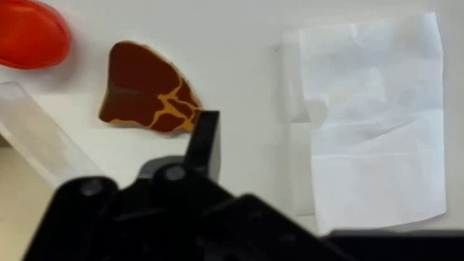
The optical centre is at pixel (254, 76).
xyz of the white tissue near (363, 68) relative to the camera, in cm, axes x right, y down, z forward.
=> (8.7, -0.6, 36.9)
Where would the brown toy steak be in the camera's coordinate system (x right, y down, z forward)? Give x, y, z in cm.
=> (-7.8, 2.0, 35.7)
